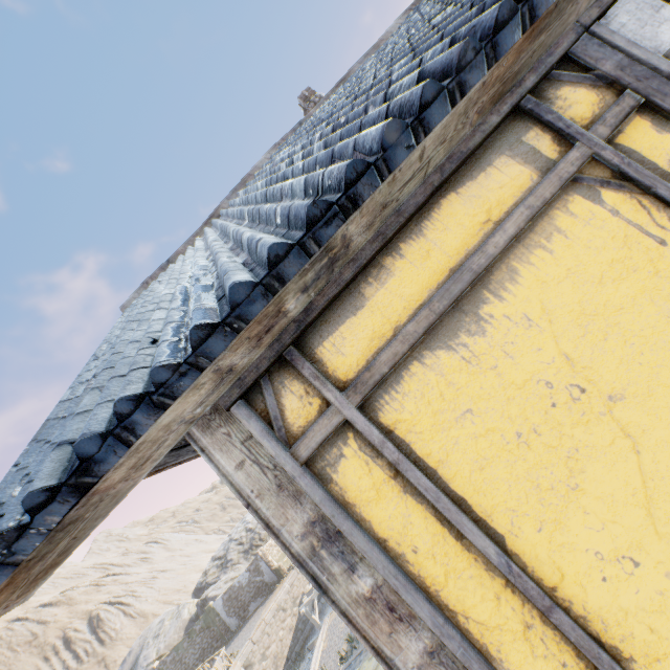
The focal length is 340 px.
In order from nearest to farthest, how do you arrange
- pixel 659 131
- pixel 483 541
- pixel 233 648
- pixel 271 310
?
1. pixel 271 310
2. pixel 483 541
3. pixel 659 131
4. pixel 233 648

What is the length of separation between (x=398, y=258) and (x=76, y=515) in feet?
5.79

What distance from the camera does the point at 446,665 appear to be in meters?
1.43

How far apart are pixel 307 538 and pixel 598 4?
121 inches

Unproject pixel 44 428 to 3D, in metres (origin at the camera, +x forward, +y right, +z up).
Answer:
(2.23, -1.93, -0.62)

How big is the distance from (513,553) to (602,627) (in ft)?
1.37

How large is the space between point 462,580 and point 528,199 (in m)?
1.80

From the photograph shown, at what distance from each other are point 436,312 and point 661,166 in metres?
1.30

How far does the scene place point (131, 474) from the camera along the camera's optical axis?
55.4 inches

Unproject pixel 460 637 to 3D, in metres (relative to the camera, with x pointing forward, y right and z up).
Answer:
(1.42, 0.53, -1.28)

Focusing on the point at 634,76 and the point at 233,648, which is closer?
the point at 634,76

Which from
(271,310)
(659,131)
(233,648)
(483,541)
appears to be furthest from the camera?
(233,648)

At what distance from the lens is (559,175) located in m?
1.65

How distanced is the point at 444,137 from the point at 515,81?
556mm

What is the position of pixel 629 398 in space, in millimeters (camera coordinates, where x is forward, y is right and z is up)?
(1493, 1314, -282)

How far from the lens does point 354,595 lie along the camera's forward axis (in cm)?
152

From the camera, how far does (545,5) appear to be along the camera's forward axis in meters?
1.22

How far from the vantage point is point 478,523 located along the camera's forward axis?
1.50m

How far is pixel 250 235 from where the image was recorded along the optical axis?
60.2 inches

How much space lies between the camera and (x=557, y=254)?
64.1 inches

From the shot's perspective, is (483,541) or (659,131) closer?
(483,541)

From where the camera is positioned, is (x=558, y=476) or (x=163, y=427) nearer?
(x=163, y=427)

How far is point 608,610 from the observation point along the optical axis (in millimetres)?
1387
